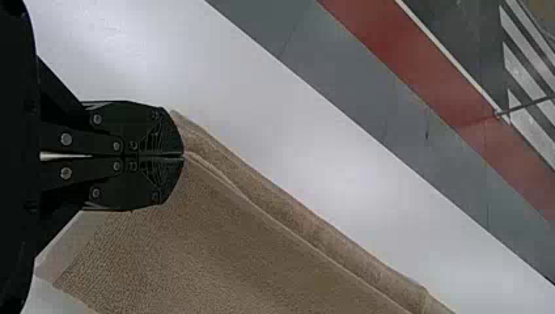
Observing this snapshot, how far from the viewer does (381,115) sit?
6.077ft

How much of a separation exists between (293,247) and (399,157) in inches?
68.02

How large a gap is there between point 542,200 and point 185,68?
3923mm

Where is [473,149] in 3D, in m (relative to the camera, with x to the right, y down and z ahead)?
(1.688, -0.052, 2.427)

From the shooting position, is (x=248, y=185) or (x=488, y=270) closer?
(x=248, y=185)

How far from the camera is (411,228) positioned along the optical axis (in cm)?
42.0

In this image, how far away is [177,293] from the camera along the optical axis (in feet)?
0.759

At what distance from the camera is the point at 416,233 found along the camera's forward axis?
1.392 feet

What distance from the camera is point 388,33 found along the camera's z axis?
2.227 meters

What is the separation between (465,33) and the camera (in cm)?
318.0

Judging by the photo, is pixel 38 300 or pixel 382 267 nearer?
pixel 38 300

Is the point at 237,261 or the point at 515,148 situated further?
the point at 515,148

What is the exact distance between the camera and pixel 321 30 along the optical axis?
177.4 centimetres

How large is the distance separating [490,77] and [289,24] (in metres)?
2.802

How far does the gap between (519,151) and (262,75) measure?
12.131 ft

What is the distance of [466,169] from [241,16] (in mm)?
2058

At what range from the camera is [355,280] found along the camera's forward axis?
1.042ft

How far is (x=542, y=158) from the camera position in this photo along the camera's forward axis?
3.314 m

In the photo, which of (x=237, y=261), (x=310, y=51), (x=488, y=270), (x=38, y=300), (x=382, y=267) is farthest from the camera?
(x=310, y=51)

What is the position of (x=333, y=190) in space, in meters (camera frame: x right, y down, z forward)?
(0.071, 0.044, 0.362)

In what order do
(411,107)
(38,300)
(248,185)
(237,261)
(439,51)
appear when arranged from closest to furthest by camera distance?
(38,300) → (237,261) → (248,185) → (411,107) → (439,51)

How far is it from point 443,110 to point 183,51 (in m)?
2.519

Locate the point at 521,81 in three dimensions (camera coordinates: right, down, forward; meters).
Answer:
(3.256, -0.990, 3.745)
